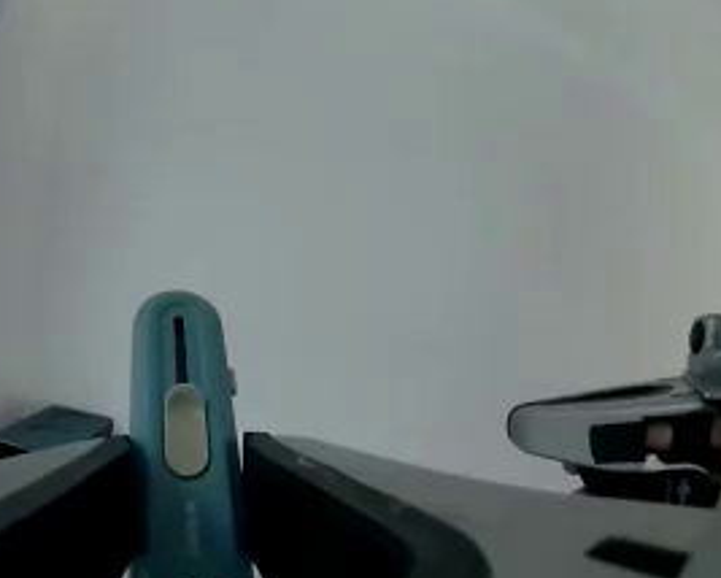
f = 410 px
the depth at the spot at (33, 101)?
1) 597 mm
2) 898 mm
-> 1) 597 mm
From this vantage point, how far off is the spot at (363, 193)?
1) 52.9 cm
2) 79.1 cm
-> 2) 79.1 cm
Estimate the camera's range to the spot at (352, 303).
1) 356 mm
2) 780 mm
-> 2) 780 mm
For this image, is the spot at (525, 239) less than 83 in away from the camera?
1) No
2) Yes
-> 2) Yes
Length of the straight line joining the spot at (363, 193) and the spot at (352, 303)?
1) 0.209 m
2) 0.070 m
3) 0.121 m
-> 1) 0.209 m
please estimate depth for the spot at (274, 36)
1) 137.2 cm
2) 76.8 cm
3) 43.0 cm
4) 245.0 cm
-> 2) 76.8 cm
